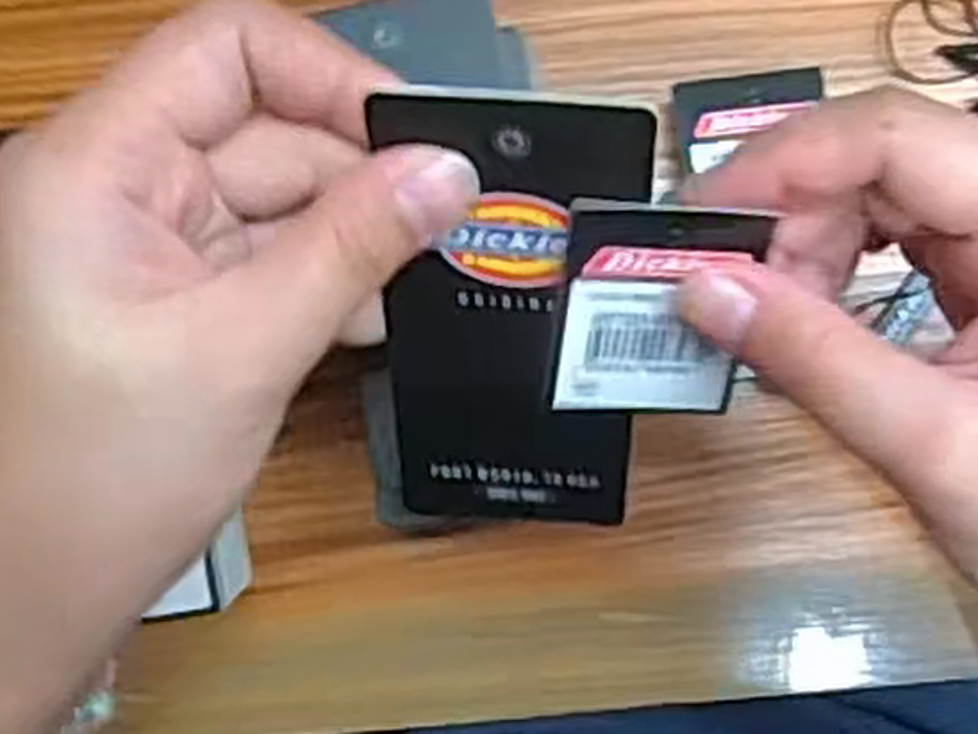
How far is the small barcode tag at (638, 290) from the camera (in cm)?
24.5
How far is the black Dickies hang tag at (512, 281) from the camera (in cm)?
25.1
